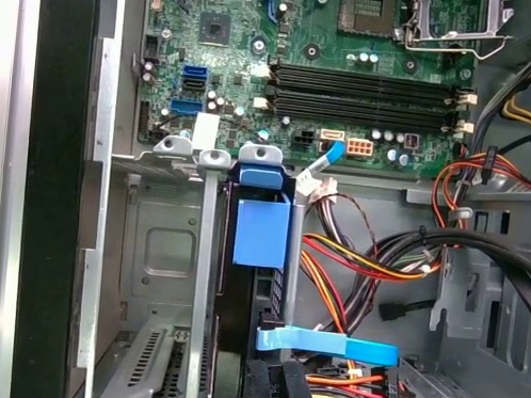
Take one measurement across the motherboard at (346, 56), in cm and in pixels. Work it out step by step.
Real size: about 24.4 cm
Edge pixels: (145, 39), (473, 68)
Apparent size = sqrt((473 - 145)^2 + (68 - 39)^2) = 329 px
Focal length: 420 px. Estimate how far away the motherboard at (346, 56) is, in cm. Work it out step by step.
Depth = focal length * real size / apparent size = 420 * 24.4 / 329 = 31.1 cm
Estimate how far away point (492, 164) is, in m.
0.280
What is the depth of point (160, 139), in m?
0.301
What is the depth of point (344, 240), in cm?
29.3
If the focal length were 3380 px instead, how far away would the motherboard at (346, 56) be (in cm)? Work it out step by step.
Depth = focal length * real size / apparent size = 3380 * 24.4 / 329 = 250.7 cm
